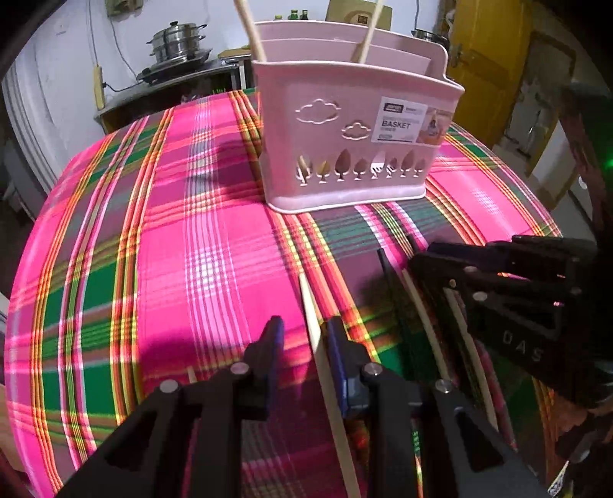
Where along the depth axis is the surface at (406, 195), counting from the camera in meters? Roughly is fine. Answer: The camera is separated from the surface at (406, 195) by 0.18m.
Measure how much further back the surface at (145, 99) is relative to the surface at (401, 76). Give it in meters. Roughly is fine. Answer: The surface at (145, 99) is farther from the camera than the surface at (401, 76) by 0.67m.
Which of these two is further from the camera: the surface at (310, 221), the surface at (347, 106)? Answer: Of the surface at (310, 221) and the surface at (347, 106), the one sitting further away is the surface at (310, 221).
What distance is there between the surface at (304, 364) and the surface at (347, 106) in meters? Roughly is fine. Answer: Taking depth into account, the surface at (304, 364) and the surface at (347, 106) are 0.15m apart.
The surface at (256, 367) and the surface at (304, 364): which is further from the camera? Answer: Seen from the camera, of the surface at (256, 367) and the surface at (304, 364) the further one is the surface at (304, 364).
